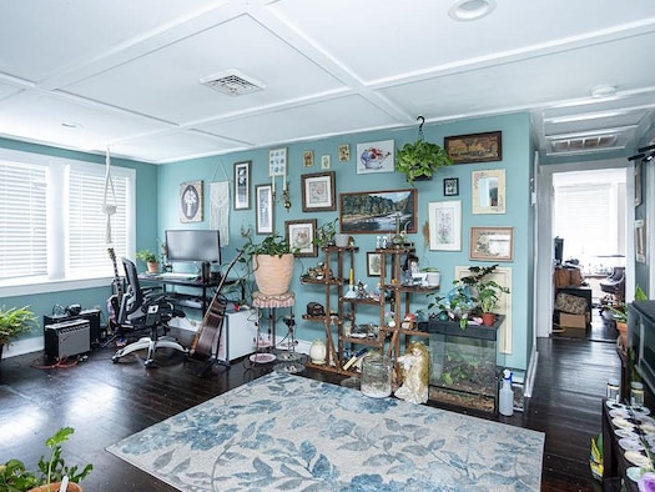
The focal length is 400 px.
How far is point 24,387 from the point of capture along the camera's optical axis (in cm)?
336

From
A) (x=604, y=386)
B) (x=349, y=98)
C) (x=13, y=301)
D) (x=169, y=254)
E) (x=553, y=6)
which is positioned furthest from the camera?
(x=169, y=254)

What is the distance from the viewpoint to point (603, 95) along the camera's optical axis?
9.46 feet

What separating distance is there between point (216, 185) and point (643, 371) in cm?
459

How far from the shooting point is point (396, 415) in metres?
2.88

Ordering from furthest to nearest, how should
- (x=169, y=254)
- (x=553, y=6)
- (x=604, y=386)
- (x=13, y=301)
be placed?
(x=169, y=254), (x=13, y=301), (x=604, y=386), (x=553, y=6)

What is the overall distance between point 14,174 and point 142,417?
3.23 m

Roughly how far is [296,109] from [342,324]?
2016mm

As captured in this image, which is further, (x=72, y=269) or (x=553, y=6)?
(x=72, y=269)

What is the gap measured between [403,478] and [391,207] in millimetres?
2392

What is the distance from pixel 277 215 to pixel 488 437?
306 cm

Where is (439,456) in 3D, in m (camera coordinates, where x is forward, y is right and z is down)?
(2.35, 0.66, 1.24)

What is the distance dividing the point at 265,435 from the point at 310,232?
2.28 meters

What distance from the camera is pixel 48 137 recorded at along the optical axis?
4178 millimetres

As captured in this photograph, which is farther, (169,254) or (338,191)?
(169,254)

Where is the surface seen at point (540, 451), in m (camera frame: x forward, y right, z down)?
(2.43, 1.29, 1.25)

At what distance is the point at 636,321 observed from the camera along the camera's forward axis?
1944mm

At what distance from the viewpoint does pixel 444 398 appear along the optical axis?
3.14 m

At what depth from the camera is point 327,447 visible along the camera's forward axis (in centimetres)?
243

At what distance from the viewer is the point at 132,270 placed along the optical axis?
13.4 ft

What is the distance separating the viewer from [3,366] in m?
3.89

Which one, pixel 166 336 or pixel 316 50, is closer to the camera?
pixel 316 50

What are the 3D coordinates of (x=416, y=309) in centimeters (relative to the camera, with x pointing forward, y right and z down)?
(385, 85, 61)
